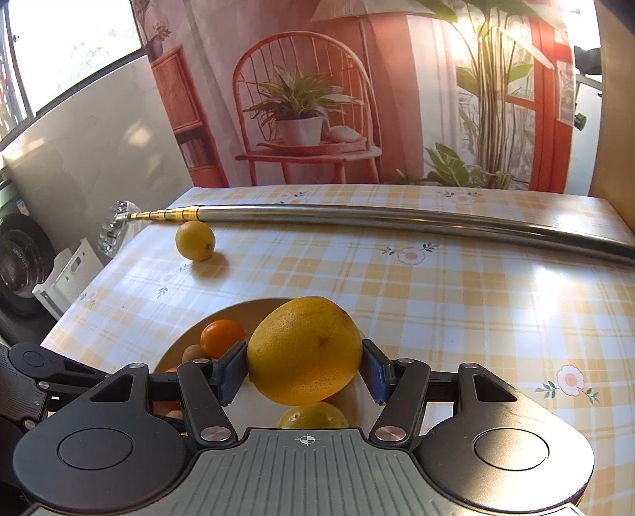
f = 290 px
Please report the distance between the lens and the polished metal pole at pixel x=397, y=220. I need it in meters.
0.345 m

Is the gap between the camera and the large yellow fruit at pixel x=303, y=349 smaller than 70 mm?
No

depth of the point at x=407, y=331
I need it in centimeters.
25.1 cm

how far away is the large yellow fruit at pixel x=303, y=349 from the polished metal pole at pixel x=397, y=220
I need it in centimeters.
27.5 cm

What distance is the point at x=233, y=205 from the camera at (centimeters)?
45.7 cm

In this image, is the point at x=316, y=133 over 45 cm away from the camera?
Yes

